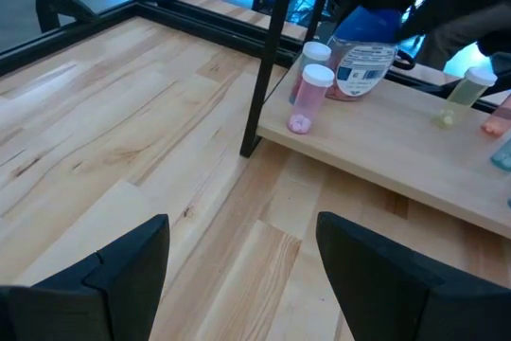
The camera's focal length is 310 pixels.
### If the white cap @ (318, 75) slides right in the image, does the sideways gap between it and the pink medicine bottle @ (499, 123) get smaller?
yes

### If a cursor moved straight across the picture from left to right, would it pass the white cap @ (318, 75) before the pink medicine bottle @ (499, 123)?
yes

